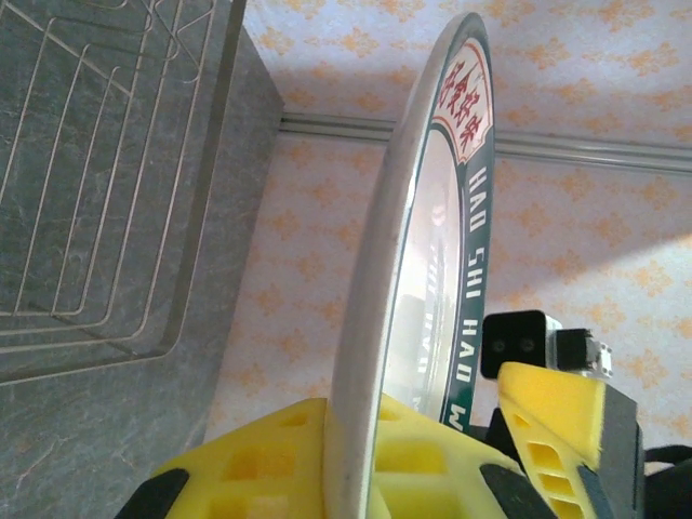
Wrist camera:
Q: Next: point column 91, row 127 or point column 388, row 397, which is closer to the camera?
A: Point column 388, row 397.
Q: Next: point column 428, row 83 or point column 217, row 191, which is closer to the camera?
A: Point column 428, row 83.
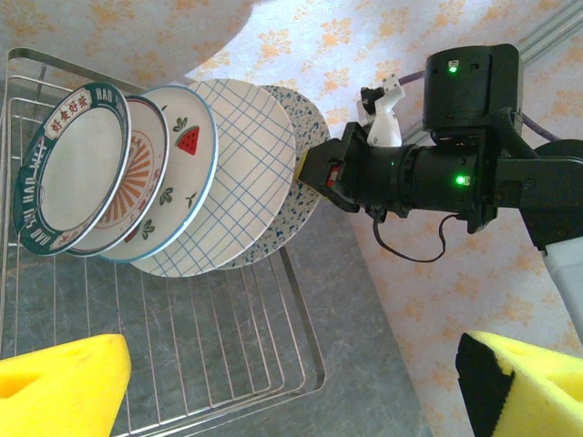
Q: Next: point column 157, row 62 or point column 184, row 117, which is closer to the camera?
A: Point column 184, row 117.
Q: Next: point column 318, row 18 or point column 545, row 228, which is closer to the camera?
A: Point column 545, row 228.
